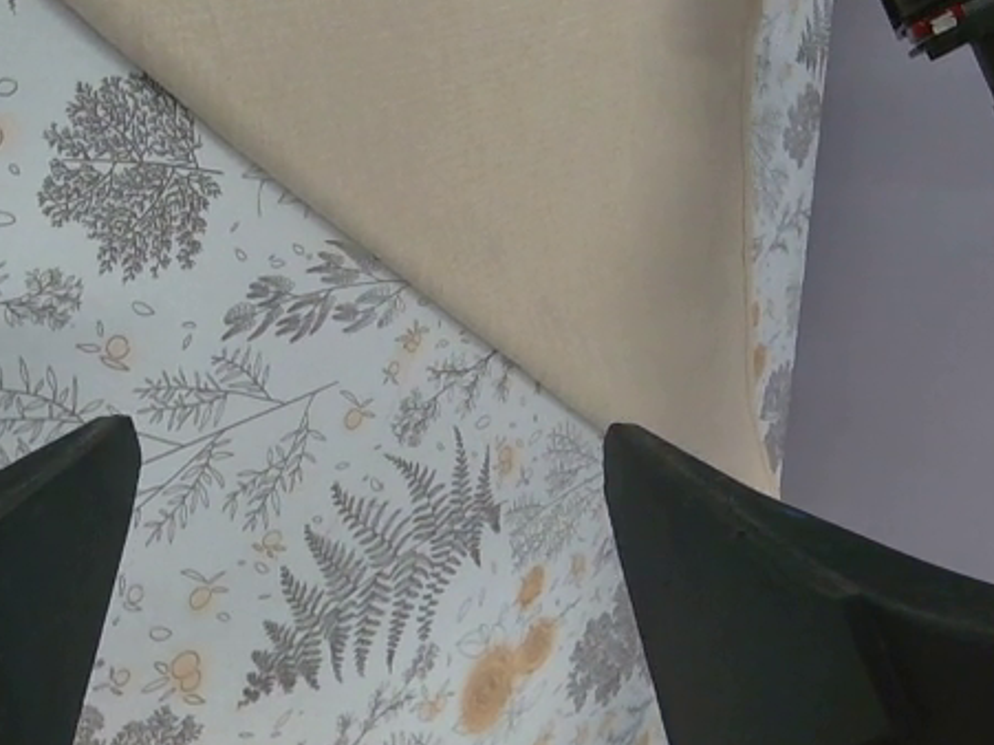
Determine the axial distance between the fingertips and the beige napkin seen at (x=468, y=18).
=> 24.1 centimeters more.
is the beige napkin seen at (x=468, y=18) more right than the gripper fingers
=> Yes
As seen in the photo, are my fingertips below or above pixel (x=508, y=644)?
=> In the photo, the fingertips are above pixel (x=508, y=644).
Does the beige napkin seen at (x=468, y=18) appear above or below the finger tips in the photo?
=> In the photo, the beige napkin seen at (x=468, y=18) is above the finger tips.
